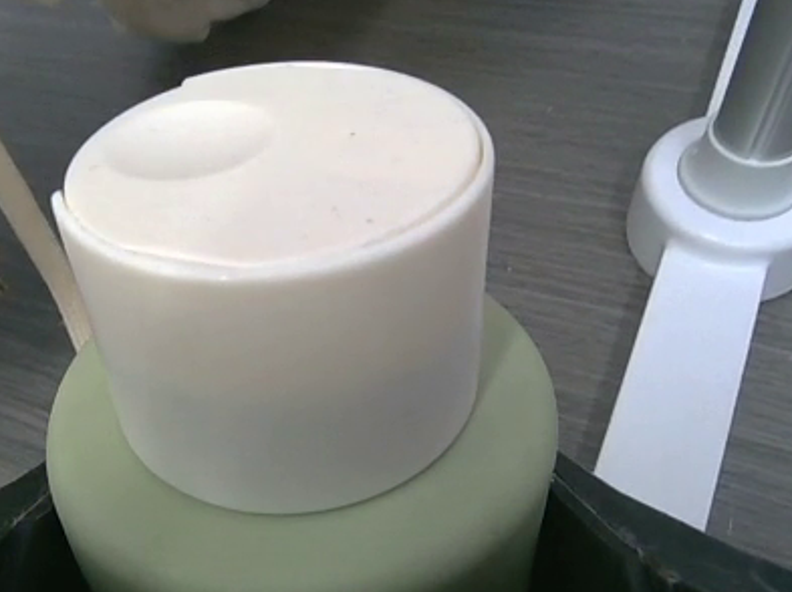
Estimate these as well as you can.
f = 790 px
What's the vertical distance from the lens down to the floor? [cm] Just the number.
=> 21.8
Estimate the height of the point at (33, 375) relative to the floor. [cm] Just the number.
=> 0.0
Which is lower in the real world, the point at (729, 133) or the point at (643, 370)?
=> point at (643, 370)
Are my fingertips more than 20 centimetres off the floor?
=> no
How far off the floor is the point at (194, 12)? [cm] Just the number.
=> 1.8
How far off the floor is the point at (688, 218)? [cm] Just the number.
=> 2.7
